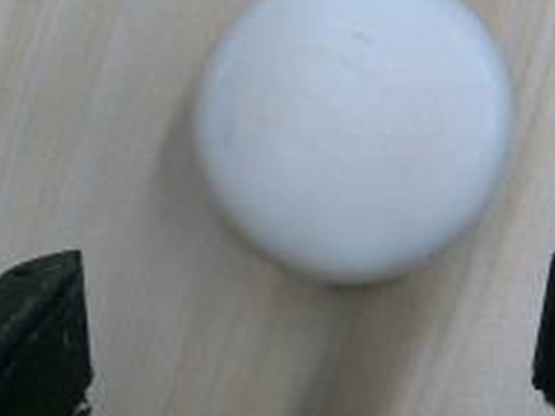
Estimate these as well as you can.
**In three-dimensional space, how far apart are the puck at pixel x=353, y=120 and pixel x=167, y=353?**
Straight line: 0.08 m.

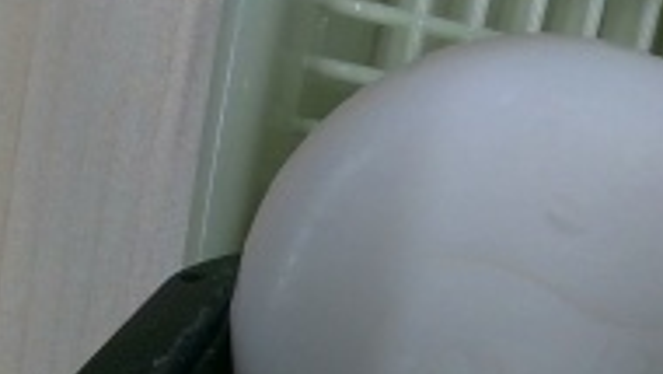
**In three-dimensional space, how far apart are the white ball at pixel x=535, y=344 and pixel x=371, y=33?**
Straight line: 0.07 m.

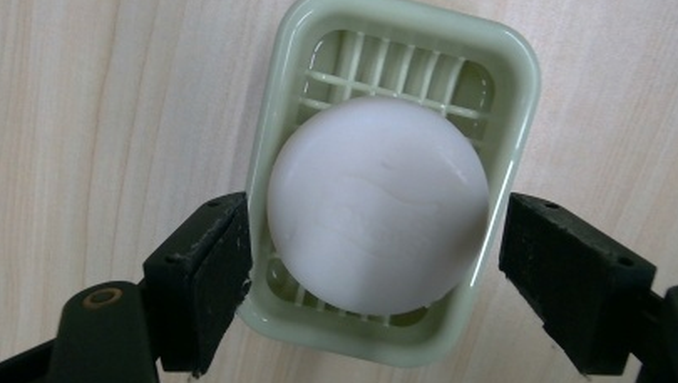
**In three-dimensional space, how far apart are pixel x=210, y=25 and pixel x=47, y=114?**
Straight line: 0.08 m.

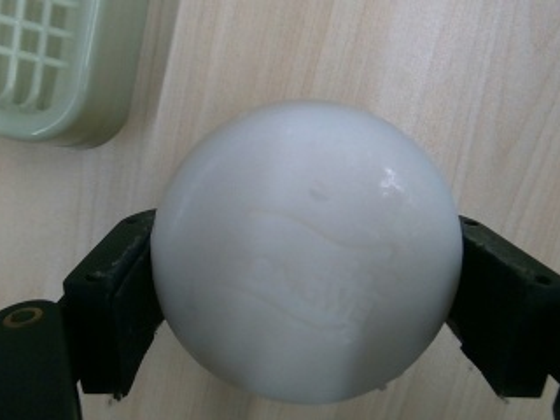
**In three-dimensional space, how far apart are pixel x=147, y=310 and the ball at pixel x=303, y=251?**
Straight line: 0.04 m.

